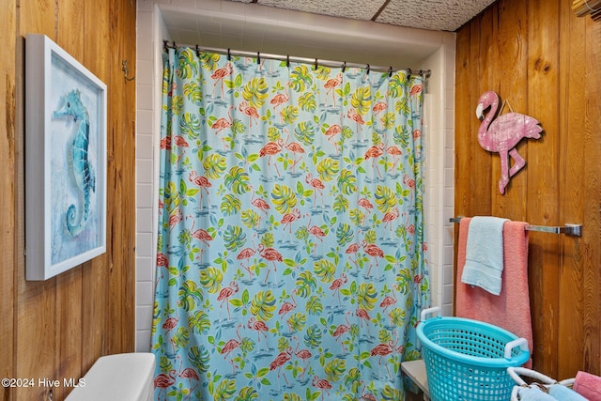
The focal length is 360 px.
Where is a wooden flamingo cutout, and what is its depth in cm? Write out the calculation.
Location: (504, 134)
Opposite edges: (491, 91), (516, 173)
Size in pixels = √((516 − 491)² + (173 − 91)²) = 86 px
Physical size ≈ 39.7 cm
Distance from the camera = focal length × physical size ÷ size in pixels = 360 × 39.7 ÷ 86 = 166.2 cm
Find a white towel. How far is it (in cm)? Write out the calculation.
Location: (485, 254)
Opposite edges: (484, 288), (486, 217)
Size in pixels = √((486 − 484)² + (288 − 217)²) = 71 px
Physical size ≈ 33.0 cm
Distance from the camera = focal length × physical size ÷ size in pixels = 360 × 33.0 ÷ 71 = 167.3 cm
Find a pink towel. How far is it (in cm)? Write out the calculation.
Location: (510, 291)
Opposite edges: (506, 222), (525, 366)
Size in pixels = √((525 − 506)² + (366 − 222)²) = 145 px
Physical size ≈ 63.8 cm
Distance from the camera = focal length × physical size ÷ size in pixels = 360 × 63.8 ÷ 145 = 158.4 cm
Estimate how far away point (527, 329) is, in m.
1.50
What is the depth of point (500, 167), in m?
1.71
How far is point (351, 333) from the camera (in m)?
1.95
